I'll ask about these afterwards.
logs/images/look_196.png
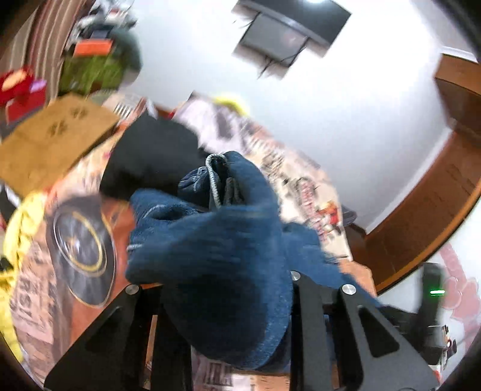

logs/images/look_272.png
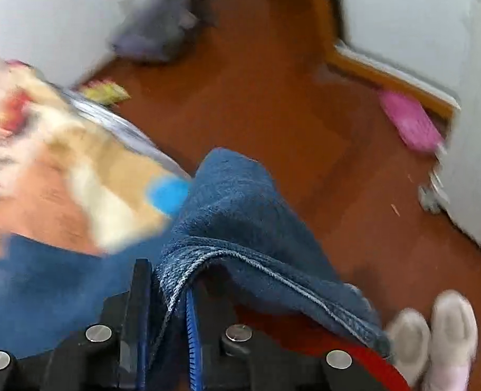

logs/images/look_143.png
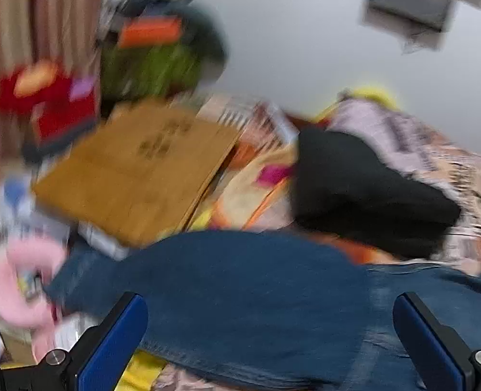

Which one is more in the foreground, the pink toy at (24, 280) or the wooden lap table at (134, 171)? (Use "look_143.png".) The pink toy
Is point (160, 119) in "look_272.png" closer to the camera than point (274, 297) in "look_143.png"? No
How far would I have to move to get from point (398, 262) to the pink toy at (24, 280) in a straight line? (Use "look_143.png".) 61.7 centimetres
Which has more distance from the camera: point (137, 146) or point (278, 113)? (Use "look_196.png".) Point (278, 113)
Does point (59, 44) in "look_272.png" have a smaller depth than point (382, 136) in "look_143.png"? No
